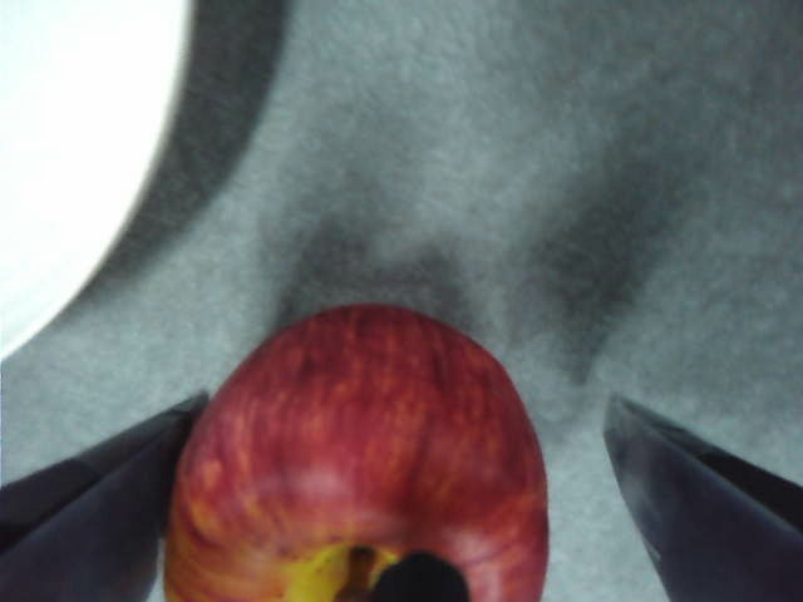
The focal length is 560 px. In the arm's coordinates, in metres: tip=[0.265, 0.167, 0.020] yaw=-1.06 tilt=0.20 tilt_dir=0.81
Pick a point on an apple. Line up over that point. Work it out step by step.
Apple: pixel (363, 452)
Spot straight below the gripper: (410, 408)
Offset right in the image ≈ -0.004 m
Offset up in the image ≈ 0.013 m (as if seen from straight overhead; perspective puts the point's pixel below the landing spot)
Image right, in the arm's axes = (cos(yaw), sin(yaw)) = (cos(-1.06), sin(-1.06)) = (0.489, -0.872)
Image up, in the arm's axes = (-sin(yaw), cos(yaw)) = (0.872, 0.489)
Move = offset right × image right + offset up × image up = -0.004 × (0.489, -0.872) + 0.013 × (0.872, 0.489) = (0.009, 0.010) m
New position = tip + move = (0.265, 0.167) + (0.009, 0.010) = (0.274, 0.177) m
Length of the move = √(0.009² + 0.010²) = 0.013 m
Lined up already (within 0.02 m)? 0.013 < 0.02, so yes
